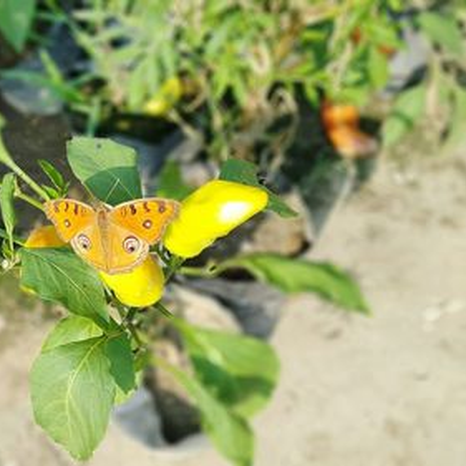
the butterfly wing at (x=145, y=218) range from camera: 51 cm
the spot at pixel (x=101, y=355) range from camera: 53 cm
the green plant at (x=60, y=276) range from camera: 51 cm
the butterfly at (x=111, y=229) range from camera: 51 cm
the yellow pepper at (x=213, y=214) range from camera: 53 cm
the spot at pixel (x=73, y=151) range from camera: 55 cm
